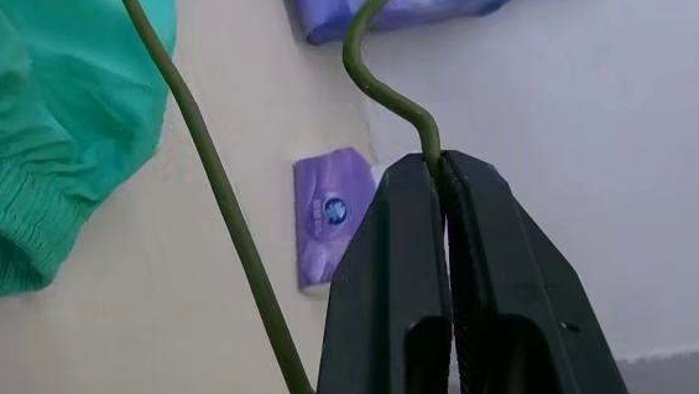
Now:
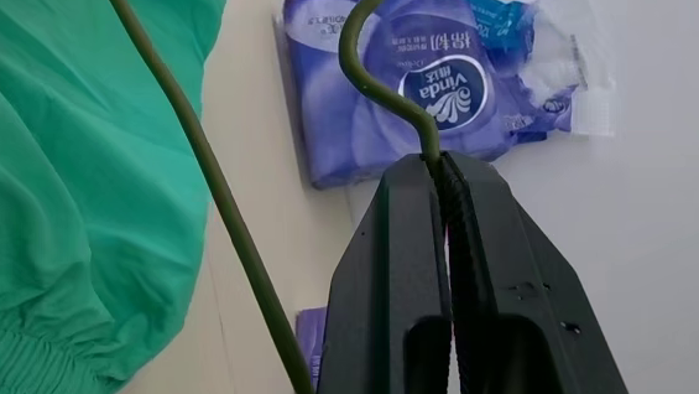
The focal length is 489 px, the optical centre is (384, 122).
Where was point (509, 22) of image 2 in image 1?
out of view
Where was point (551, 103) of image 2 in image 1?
out of view
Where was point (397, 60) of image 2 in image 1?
out of view
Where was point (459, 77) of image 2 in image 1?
out of view
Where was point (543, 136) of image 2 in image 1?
out of view
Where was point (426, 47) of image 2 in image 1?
out of view
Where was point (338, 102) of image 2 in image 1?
out of view
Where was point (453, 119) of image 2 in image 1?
out of view
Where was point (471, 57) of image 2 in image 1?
out of view
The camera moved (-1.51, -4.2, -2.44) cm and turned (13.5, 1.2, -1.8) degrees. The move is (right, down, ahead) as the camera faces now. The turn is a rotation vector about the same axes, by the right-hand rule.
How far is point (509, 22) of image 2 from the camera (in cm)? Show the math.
In image 1: out of view, so can't triangulate
Depth: about 68.3 cm
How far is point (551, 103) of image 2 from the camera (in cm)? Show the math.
In image 1: out of view, so can't triangulate
Depth: about 66.2 cm
